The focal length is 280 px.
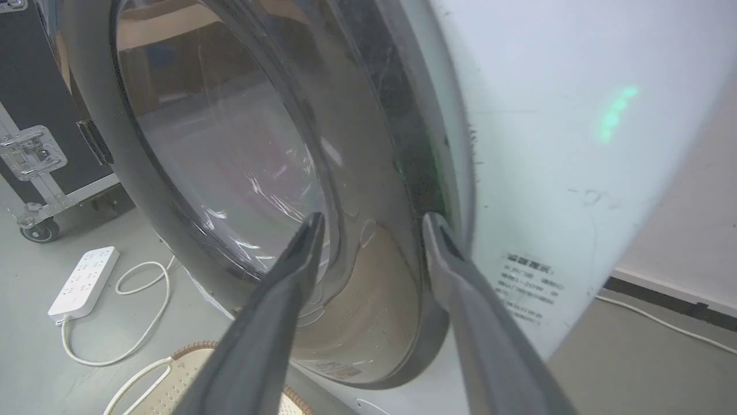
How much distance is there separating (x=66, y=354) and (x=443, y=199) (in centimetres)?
93.9

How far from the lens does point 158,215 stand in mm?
388

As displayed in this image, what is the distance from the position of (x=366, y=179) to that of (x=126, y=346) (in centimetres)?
81.1

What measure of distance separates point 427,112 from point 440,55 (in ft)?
0.091

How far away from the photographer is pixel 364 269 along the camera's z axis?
0.503ft

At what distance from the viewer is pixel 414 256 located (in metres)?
0.128

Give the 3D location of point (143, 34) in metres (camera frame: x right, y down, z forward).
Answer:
(-0.208, -0.160, 0.250)

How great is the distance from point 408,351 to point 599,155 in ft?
0.460

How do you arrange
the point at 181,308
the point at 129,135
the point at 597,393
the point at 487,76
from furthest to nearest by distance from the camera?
the point at 181,308 → the point at 597,393 → the point at 129,135 → the point at 487,76

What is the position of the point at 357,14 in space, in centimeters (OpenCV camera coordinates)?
(-0.3, -6.1, 8.9)

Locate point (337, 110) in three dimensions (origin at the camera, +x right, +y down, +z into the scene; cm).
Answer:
(-1.2, -3.9, 11.3)

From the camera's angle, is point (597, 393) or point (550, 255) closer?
point (550, 255)

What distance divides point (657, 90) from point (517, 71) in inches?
1.68

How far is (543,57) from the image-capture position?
0.318 ft

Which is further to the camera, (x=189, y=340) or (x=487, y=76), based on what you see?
(x=189, y=340)

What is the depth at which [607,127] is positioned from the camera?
96 mm

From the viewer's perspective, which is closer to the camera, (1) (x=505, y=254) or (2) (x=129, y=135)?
(1) (x=505, y=254)

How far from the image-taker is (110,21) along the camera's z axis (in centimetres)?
25.0

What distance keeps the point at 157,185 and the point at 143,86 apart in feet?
0.436

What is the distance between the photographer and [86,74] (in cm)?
29.3

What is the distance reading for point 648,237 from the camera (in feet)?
1.883

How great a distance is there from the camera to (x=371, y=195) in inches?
4.90

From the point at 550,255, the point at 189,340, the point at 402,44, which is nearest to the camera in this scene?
the point at 402,44
